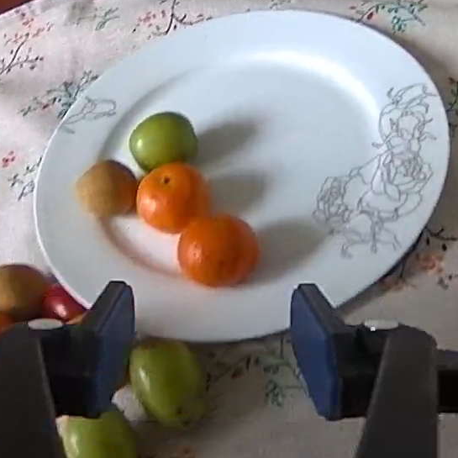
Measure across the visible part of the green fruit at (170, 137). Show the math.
Physical size ≈ 3.2 cm
Edge pixels: (130, 147), (194, 132)
Size in the image = sqrt((194 - 130)^2 + (147 - 132)^2) = 66 px
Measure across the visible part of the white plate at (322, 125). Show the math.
Physical size ≈ 20.0 cm
Edge pixels: (49, 262), (434, 87)
Size in the image = sqrt((434 - 49)^2 + (262 - 87)^2) = 423 px
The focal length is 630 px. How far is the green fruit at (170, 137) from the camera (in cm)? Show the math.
Distance = focal length * physical size / size in the image = 630 * 3.2 / 66 = 30.5 cm
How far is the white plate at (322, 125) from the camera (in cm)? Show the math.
Distance = focal length * physical size / size in the image = 630 * 20.0 / 423 = 29.8 cm
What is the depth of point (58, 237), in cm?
29.0
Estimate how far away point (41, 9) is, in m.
0.450
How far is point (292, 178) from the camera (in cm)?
29.0
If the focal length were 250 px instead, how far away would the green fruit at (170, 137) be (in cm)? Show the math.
Distance = focal length * physical size / size in the image = 250 * 3.2 / 66 = 12.1 cm
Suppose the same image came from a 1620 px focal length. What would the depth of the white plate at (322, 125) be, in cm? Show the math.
Distance = focal length * physical size / size in the image = 1620 * 20.0 / 423 = 76.6 cm
